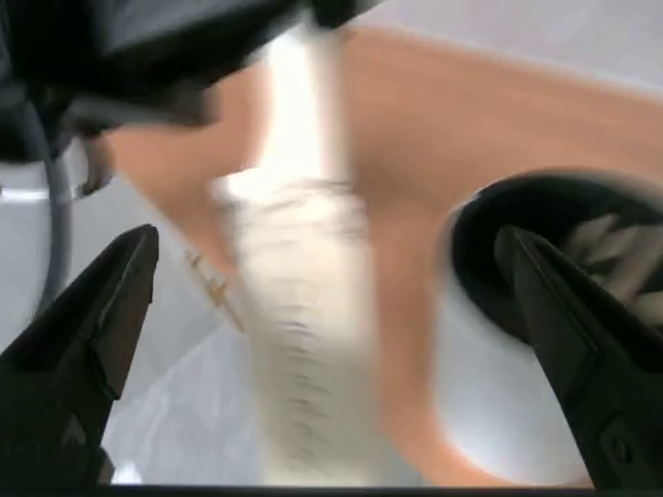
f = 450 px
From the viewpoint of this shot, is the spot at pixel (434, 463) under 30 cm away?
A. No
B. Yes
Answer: A
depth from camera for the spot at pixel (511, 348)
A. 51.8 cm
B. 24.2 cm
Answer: B
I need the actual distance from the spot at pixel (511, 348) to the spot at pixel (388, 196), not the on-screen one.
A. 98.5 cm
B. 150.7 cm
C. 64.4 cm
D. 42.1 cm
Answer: D
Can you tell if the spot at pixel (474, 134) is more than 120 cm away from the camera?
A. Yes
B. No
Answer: B
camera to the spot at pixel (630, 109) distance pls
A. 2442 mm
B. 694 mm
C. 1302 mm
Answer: B
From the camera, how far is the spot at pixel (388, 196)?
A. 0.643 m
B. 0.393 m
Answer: A
